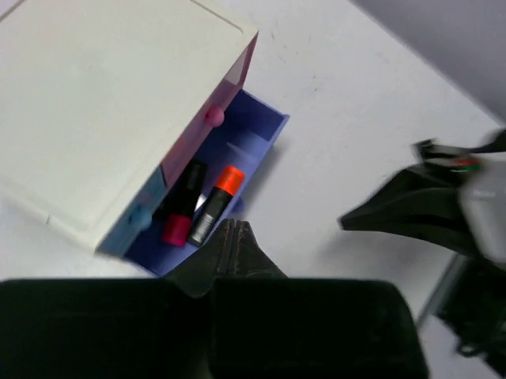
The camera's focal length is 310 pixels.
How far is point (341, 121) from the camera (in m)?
0.45
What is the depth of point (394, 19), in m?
0.53
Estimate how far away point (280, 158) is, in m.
0.42
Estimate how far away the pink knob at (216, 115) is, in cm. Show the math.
Real size ≈ 1.9 cm
Endpoints: (211, 126), (220, 107)
Apparent size = √((220 - 211)² + (126 - 107)²) = 21 px
Depth = focal length × real size / apparent size = 310 × 1.9 / 21 = 28.0 cm
